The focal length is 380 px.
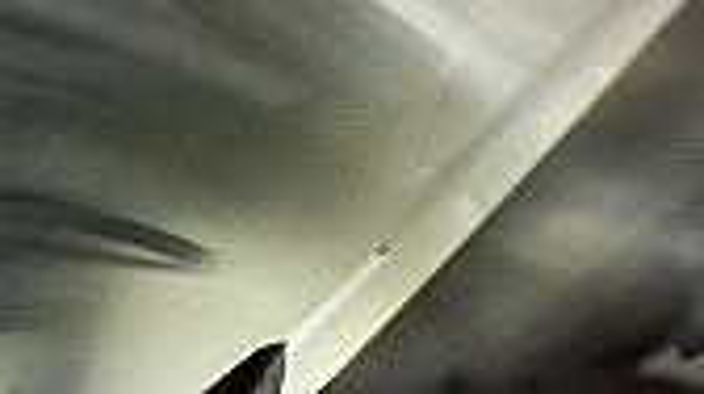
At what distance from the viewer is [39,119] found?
0.07 metres

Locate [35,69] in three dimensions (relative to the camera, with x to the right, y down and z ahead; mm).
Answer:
(-56, -23, 67)

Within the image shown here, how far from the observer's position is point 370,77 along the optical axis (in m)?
0.12

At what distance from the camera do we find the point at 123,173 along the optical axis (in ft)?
0.30

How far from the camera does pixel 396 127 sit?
0.15 meters

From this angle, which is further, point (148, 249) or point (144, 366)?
point (144, 366)

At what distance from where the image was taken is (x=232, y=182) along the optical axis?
11.5 cm

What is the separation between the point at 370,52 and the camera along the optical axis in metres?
0.11

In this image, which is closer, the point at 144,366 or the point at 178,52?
the point at 178,52

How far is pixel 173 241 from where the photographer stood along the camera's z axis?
11.3cm

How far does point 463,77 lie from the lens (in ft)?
0.50

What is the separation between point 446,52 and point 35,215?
0.13m

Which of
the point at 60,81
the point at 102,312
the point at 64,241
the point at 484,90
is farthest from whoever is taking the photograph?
the point at 484,90

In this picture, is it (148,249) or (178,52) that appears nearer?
(178,52)

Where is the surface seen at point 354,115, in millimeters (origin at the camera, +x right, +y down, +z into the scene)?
(1, -27, 126)

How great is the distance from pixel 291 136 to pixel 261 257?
0.180 feet

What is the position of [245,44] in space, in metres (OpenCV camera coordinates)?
(-0.025, -0.036, 0.089)

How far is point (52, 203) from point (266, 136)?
2.09 inches

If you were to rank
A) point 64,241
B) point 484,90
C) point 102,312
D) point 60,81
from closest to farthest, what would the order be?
1. point 60,81
2. point 64,241
3. point 102,312
4. point 484,90

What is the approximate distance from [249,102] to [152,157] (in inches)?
1.08

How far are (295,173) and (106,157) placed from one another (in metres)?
0.06

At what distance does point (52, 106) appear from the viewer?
0.07m
